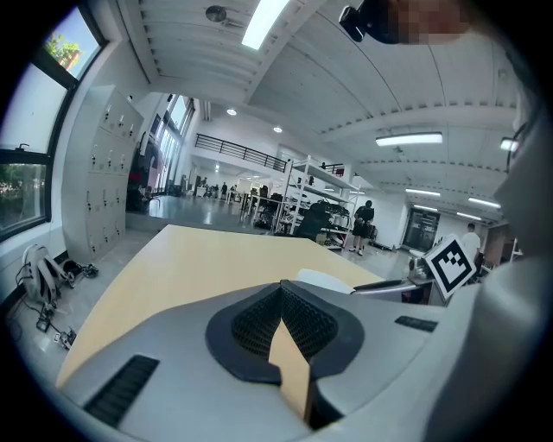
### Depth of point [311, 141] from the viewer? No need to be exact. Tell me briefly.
In this image, the depth of point [311, 141] is roughly 110 in.

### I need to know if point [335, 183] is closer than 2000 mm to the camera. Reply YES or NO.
NO.

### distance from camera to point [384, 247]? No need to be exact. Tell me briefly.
Relative to the camera, point [384, 247] sits at a depth of 195 in.

